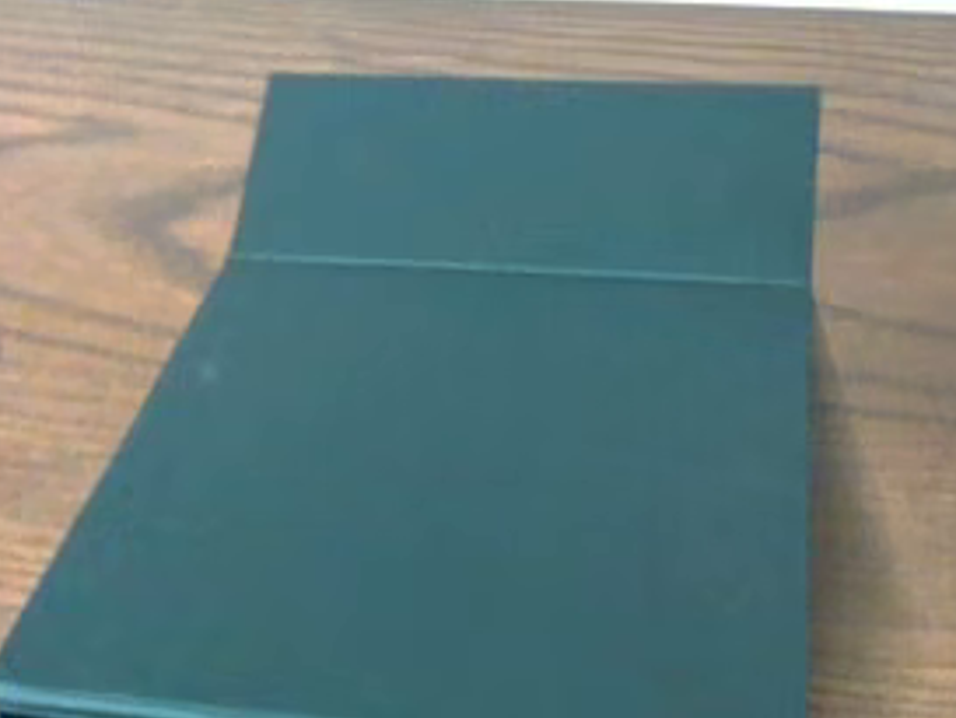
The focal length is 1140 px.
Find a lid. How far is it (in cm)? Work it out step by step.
Pixel: (478, 485)
Edges: (139, 421), (807, 442)
Apparent size = √((807 - 139)² + (442 - 421)²) = 668 px
Actual size ≈ 20.2 cm
Depth = focal length × actual size / apparent size = 1140 × 20.2 / 668 = 34.5 cm
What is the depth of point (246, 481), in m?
0.331
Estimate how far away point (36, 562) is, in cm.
37.6
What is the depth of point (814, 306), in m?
0.371
